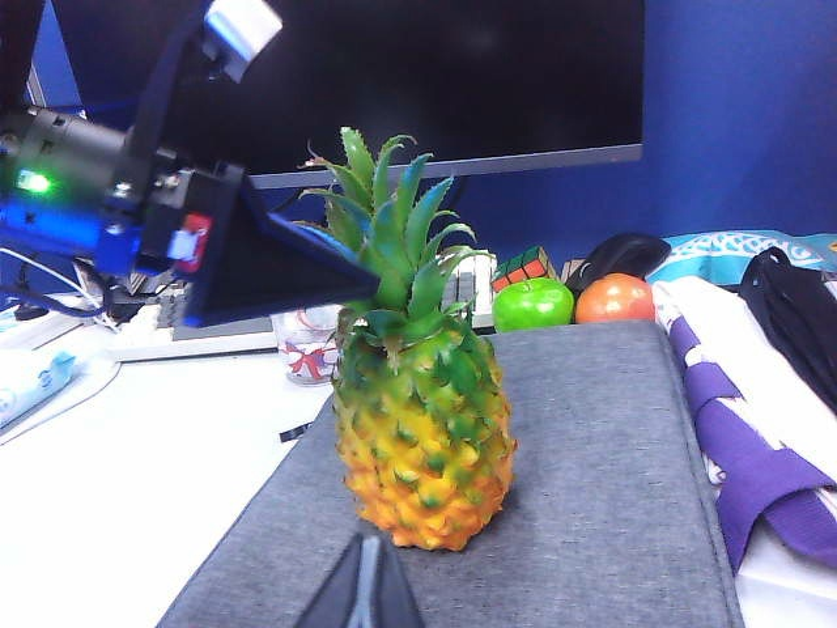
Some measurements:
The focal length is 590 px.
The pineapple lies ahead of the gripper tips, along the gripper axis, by 150 millimetres.
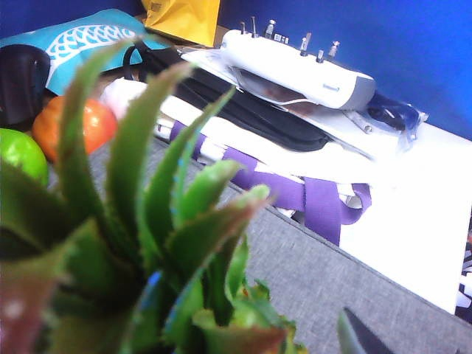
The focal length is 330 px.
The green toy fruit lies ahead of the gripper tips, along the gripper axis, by 188 millimetres.
